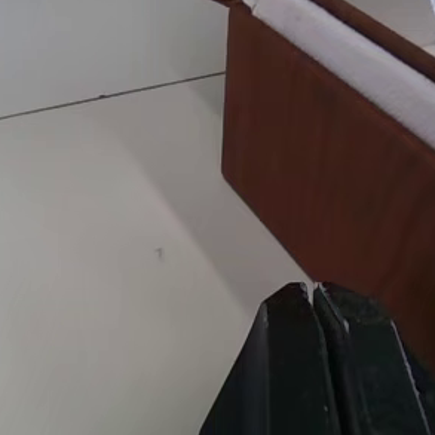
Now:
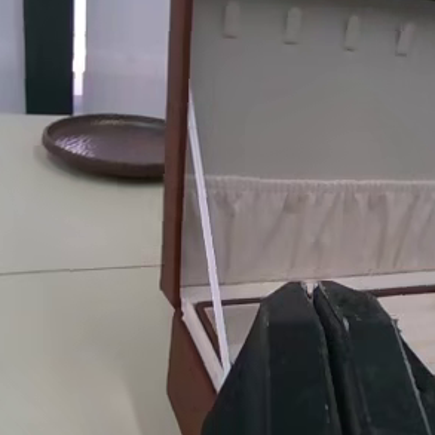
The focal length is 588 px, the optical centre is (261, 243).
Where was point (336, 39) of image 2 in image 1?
out of view
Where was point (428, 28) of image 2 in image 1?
out of view
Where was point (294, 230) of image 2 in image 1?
out of view
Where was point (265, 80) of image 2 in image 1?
out of view
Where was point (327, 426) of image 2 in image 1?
on the gripper
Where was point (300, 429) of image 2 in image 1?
on the gripper
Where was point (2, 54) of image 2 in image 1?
out of view
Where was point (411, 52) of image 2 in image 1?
out of view
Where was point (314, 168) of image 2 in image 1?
out of view
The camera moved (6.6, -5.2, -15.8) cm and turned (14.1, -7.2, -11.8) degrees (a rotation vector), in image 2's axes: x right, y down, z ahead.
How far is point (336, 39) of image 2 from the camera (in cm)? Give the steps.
Match in image 1: out of view, so can't triangulate
Estimated depth: about 31.4 cm
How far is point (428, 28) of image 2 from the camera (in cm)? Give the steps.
Match in image 1: out of view, so can't triangulate
Estimated depth: about 33.4 cm
